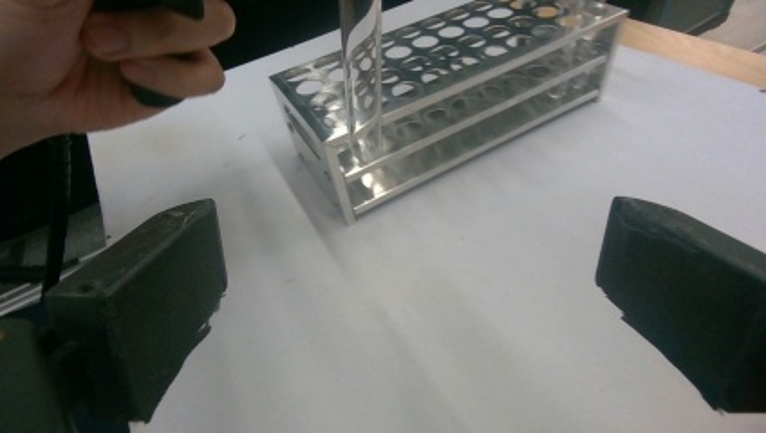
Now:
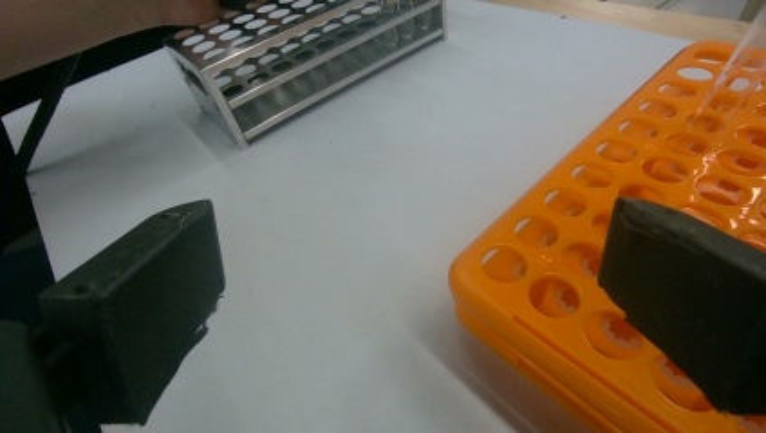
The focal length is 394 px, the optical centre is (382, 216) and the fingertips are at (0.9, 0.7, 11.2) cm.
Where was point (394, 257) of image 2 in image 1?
out of view
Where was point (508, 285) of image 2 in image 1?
out of view
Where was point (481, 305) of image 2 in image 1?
out of view
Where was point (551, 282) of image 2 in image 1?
out of view
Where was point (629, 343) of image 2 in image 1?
out of view
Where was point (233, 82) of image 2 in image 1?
[353, 146]
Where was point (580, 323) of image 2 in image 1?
out of view
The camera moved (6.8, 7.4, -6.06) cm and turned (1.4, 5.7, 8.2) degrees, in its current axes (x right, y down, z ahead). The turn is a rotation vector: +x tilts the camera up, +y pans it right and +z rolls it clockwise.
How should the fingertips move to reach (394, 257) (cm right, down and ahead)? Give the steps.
In image 1: out of view, so can't triangulate
Depth ≈ 23.1 cm
Right of the camera = (x - centre x) * depth / focal length = (394 - 382) * 23.1 / 394 = 0.7 cm
Down from the camera = (y - centre y) * depth / focal length = (257 - 216) * 23.1 / 394 = 2.4 cm
From the fingertips = (right, down, depth) - fingertips = (0.7, 2.4, 23.1) - (0.9, 0.7, 11.2) = (-0.2, 1.7, 11.9) cm
Between the fingers? no
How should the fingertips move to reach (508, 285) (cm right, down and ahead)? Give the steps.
In image 1: out of view, so can't triangulate
Depth ≈ 15.2 cm
Right of the camera = (x - centre x) * depth / focal length = (508 - 382) * 15.2 / 394 = 4.9 cm
Down from the camera = (y - centre y) * depth / focal length = (285 - 216) * 15.2 / 394 = 2.7 cm
From the fingertips = (right, down, depth) - fingertips = (4.9, 2.7, 15.2) - (0.9, 0.7, 11.2) = (4.0, 2.0, 4.0) cm
Between the fingers? no
